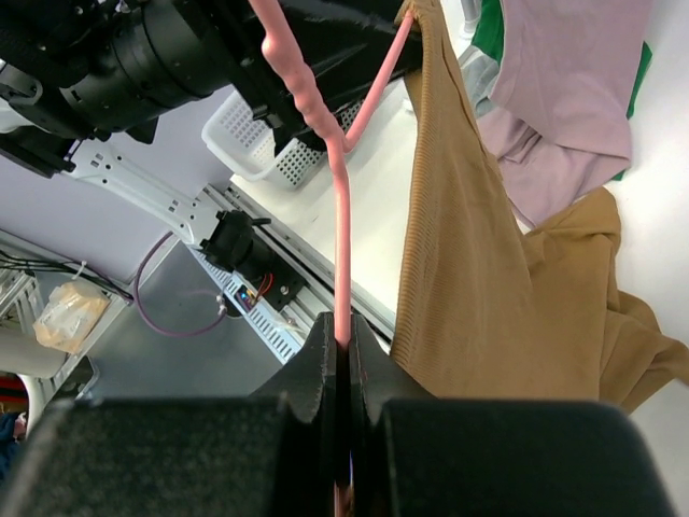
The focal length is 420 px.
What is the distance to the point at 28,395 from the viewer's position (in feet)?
3.144

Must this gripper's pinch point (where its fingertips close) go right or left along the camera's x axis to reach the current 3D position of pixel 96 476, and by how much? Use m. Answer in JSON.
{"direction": "left", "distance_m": 0.017}

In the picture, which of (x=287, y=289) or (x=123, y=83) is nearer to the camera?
(x=123, y=83)

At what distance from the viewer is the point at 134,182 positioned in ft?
1.763

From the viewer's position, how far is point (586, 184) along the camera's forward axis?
1.744ft

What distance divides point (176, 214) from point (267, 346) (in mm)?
246

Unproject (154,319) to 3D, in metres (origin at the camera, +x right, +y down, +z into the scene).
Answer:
(-0.388, 0.112, 0.838)

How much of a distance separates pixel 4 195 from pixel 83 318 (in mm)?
303

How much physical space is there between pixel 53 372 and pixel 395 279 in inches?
31.79

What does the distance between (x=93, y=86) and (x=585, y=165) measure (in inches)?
21.07

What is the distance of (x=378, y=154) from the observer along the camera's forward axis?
73.6 centimetres

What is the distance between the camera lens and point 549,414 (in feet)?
0.108

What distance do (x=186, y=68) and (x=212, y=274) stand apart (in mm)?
622

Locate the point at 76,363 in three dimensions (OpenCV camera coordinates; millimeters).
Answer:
(-586, 216, 899)

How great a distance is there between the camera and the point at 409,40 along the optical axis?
199mm

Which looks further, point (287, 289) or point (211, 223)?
point (287, 289)

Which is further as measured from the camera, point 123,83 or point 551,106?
point 551,106

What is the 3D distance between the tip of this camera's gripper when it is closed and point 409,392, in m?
0.071

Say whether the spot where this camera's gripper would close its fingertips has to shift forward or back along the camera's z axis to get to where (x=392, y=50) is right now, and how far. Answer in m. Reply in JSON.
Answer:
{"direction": "forward", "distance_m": 0.044}

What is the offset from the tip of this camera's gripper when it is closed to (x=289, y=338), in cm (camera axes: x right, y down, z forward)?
(-9.1, 9.8, 50.8)

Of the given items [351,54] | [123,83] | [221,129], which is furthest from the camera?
[221,129]

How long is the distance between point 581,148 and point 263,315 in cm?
52.5

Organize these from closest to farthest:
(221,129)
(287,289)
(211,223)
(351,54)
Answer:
(351,54) → (211,223) → (287,289) → (221,129)

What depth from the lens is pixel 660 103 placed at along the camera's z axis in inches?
21.28

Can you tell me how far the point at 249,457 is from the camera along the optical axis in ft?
0.102

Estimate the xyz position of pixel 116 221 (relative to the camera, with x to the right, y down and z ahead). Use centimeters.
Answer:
(-47.1, -8.5, 84.9)

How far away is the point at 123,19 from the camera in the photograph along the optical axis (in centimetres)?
22.1
